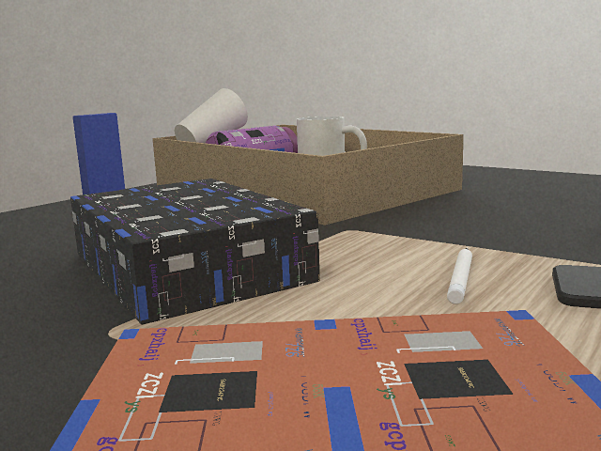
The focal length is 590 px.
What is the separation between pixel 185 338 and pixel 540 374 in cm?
17.2

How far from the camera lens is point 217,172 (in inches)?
31.20

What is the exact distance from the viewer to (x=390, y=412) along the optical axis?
0.235 meters

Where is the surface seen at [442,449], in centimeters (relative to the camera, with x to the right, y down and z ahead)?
(5.0, 7.9, 21.1)

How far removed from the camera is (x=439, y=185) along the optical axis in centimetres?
78.0

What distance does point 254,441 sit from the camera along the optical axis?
0.722 ft

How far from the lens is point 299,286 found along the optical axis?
1.515 feet

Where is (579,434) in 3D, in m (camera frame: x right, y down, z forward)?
(0.102, 0.076, 0.217)

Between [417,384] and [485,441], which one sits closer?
[485,441]

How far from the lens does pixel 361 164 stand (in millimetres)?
674

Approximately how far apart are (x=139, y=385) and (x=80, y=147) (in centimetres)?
268.1

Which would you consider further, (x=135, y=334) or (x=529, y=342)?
(x=135, y=334)

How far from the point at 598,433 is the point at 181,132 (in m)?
0.764

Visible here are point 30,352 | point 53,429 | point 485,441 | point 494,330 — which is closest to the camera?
point 485,441

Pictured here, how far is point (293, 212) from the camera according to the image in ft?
1.494

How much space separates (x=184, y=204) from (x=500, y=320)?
284 millimetres

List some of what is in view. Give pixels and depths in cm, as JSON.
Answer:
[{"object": "marker", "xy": [459, 277], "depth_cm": 43.5}, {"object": "box", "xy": [194, 245], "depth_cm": 40.9}, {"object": "cup", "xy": [213, 117], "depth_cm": 89.6}]

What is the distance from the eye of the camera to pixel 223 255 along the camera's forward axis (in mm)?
422
